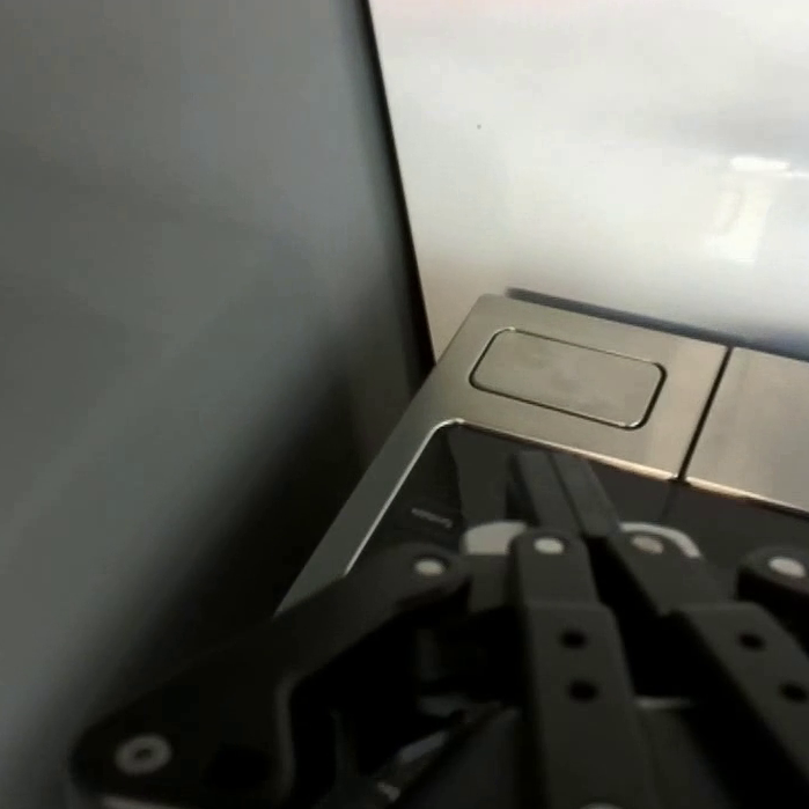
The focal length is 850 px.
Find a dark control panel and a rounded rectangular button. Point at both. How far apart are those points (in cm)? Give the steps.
Dark control panel: pixel (480, 470), depth ~ 28.6 cm
Rounded rectangular button: pixel (568, 377), depth ~ 30.5 cm
Gap across the image ~ 4.6 cm
Depth gap = 30.5 - 28.6 = 1.9 cm
Distance = sqrt(gap across the image**2 + depth gap**2) = sqrt(4.6**2 + 1.9**2) = 5.0 cm
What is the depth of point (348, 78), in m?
0.307
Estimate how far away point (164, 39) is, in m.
0.236
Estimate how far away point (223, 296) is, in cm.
29.8
